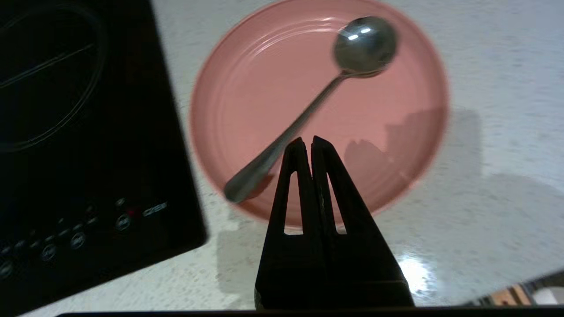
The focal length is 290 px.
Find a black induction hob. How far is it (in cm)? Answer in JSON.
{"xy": [79, 131], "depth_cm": 27.6}
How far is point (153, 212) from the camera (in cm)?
24.2
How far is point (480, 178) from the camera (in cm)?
20.6
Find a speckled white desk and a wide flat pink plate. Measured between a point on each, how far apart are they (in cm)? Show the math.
Speckled white desk: at (484, 79), depth ≈ 22.3 cm
Wide flat pink plate: at (264, 88), depth ≈ 25.1 cm
Difference across the image ≈ 17.6 cm
Depth difference = 25.1 - 22.3 = 2.8 cm
Distance = √(difference across the image² + depth difference²) = √(17.6² + 2.8²) = 17.8 cm
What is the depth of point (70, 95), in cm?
29.1
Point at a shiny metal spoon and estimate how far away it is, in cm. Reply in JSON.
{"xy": [308, 110], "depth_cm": 23.9}
